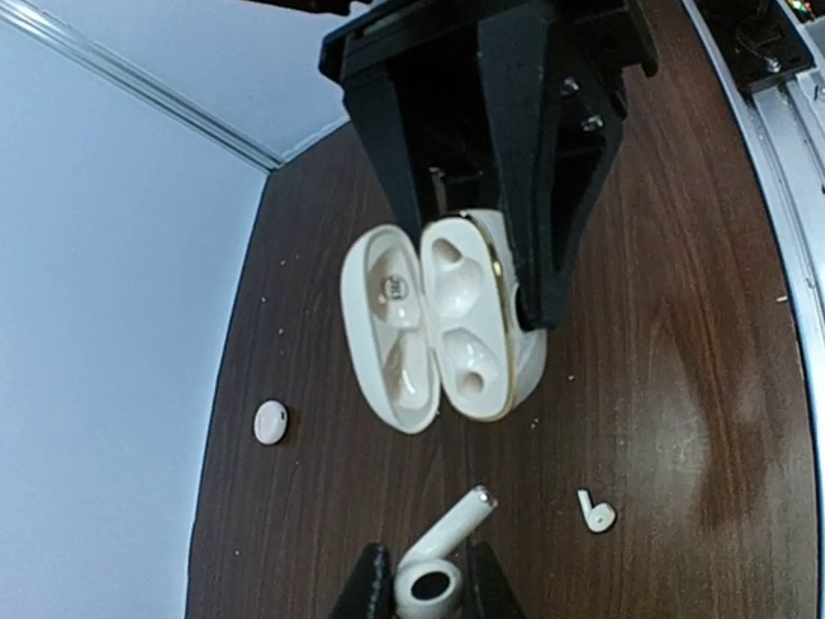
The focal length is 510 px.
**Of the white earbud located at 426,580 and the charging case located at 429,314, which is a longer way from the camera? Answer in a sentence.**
Of the white earbud located at 426,580 and the charging case located at 429,314, the one sitting further away is the charging case.

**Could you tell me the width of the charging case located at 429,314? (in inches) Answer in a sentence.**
Edge to edge, the charging case located at 429,314 spans 1.6 inches.

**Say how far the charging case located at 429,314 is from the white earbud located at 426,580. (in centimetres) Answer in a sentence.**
The vector from the charging case located at 429,314 to the white earbud located at 426,580 has a length of 6.6 centimetres.

